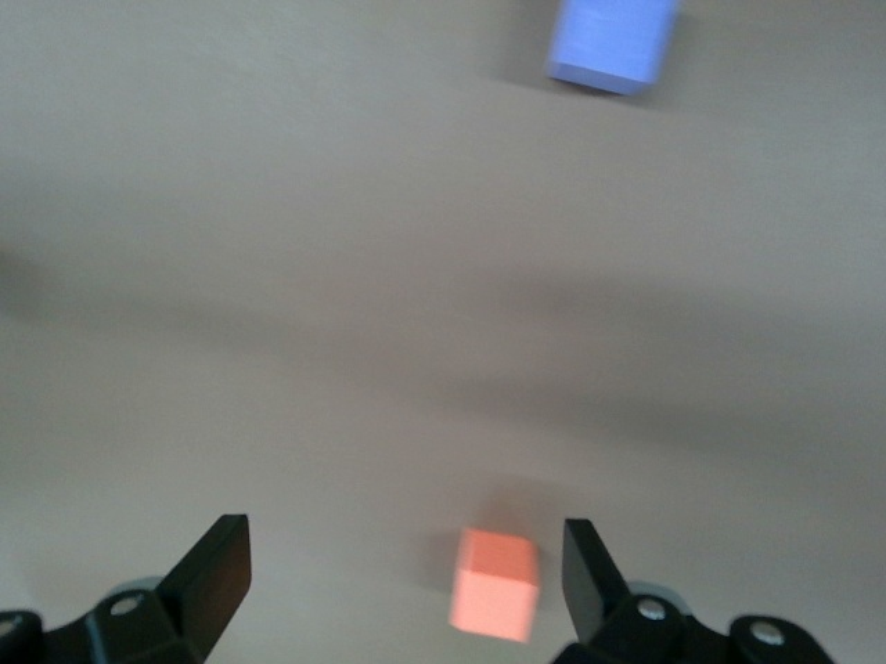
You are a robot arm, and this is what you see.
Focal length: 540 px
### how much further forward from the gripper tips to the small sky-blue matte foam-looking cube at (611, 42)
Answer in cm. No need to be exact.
Something like 18 cm.

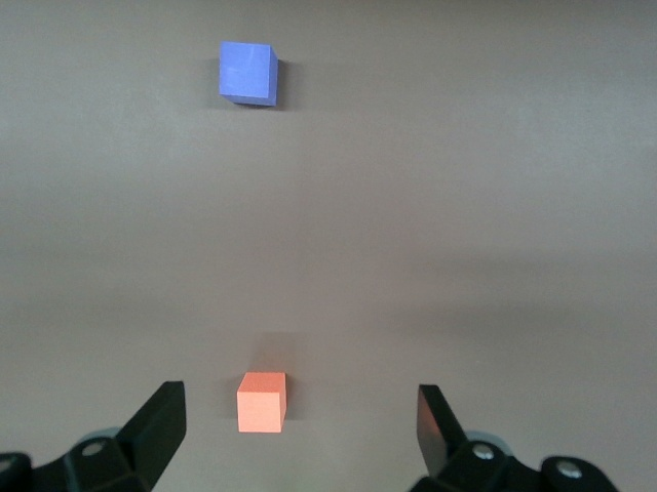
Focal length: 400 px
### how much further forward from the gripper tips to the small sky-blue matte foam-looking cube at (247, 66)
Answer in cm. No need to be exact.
Something like 33 cm.

